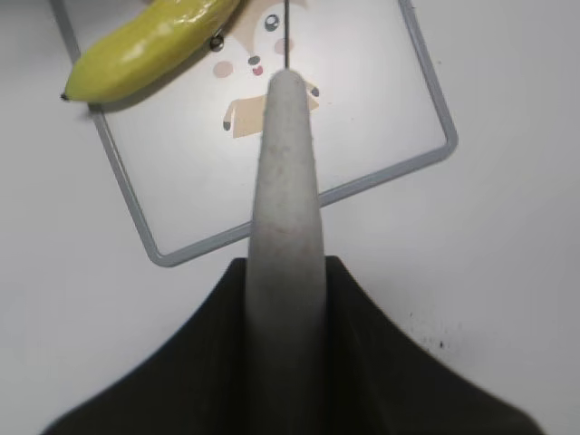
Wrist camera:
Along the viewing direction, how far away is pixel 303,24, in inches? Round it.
Roughly 12 inches
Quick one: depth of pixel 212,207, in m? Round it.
Roughly 0.31 meters
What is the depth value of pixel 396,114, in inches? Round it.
Roughly 12 inches
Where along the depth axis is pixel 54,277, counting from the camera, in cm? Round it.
Roughly 32 centimeters
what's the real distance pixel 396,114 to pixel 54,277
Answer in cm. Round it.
Roughly 27 centimeters
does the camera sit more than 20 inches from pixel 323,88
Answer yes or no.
No
